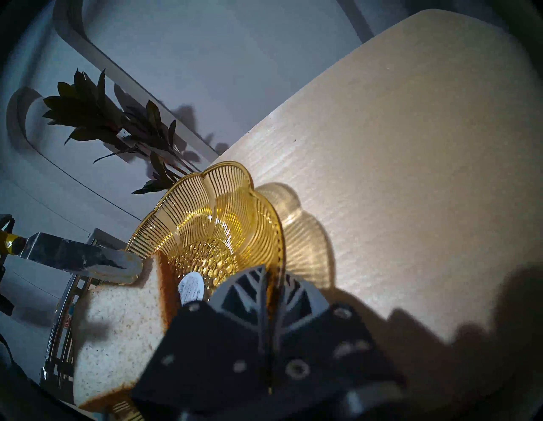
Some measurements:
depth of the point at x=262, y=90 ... 139.9 cm
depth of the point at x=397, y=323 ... 7.5 cm
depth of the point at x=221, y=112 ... 149.8 cm
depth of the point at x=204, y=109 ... 147.7 cm
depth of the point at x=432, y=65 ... 13.2 cm
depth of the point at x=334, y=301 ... 9.8 cm
